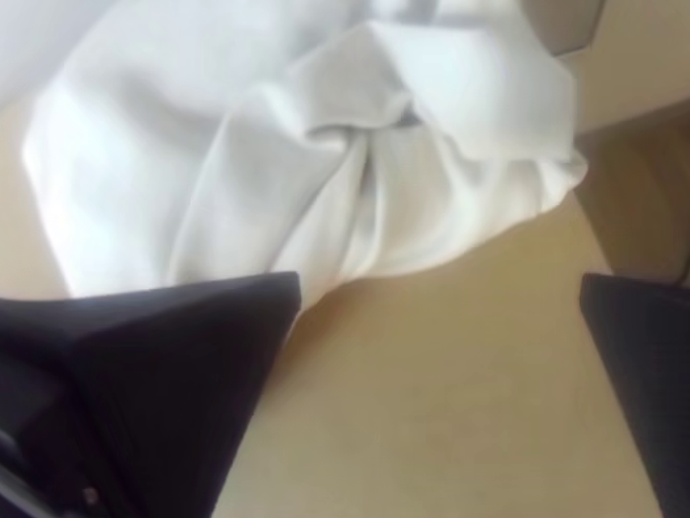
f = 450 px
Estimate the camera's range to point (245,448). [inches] About 7.4 in.
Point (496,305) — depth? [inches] About 6.9 in.
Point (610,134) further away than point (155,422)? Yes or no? Yes.
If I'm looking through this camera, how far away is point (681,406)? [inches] About 2.4 in.
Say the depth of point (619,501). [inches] About 5.6 in.
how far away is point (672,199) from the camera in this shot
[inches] About 35.6 in.
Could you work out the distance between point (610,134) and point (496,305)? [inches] About 39.3 in.
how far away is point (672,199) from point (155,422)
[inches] About 47.0 in.
